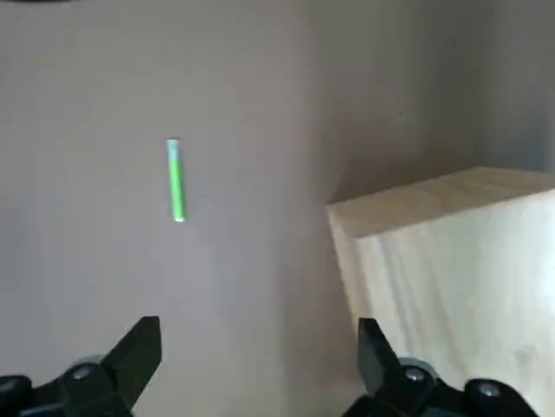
1. Tell me whether the green stick sits left of the fingers.
yep
2. Along the gripper's pointing direction, how far is the fingertip plane from the green stick?
roughly 39.6cm
